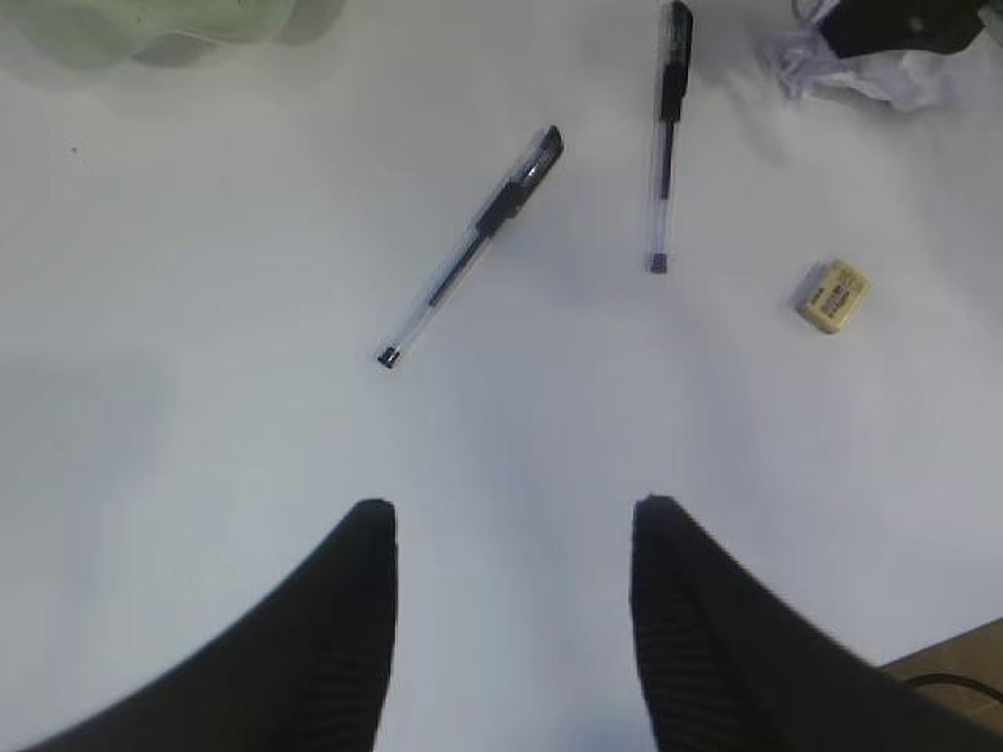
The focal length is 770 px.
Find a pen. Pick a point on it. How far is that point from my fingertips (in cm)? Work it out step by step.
Where the fingertips would meet: at (517, 552), depth ~ 12.0 cm
Pen: at (530, 173), depth ~ 39.0 cm
Ahead = object depth - fingertip depth = 39.0 - 12.0 = 27.0 cm
Right of the fingertips ~ 1.2 cm
Down from the fingertips ~ -12.1 cm
Total distance = sqrt(ahead**2 + right**2 + down**2) = sqrt(27.0**2 + 1.2**2 + (-12.1)**2) = 29.6 cm
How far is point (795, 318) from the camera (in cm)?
40.3
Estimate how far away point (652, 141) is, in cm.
41.0
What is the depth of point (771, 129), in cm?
42.0
